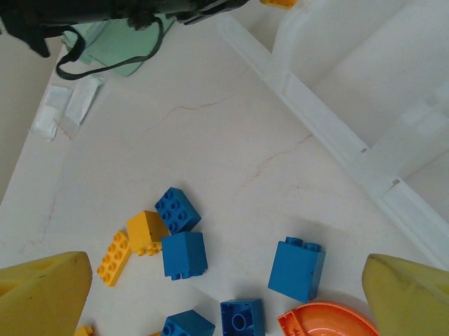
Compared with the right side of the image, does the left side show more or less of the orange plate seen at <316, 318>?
less
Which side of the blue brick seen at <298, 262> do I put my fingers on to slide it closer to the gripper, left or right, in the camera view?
right
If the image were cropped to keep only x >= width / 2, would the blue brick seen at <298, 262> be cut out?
no
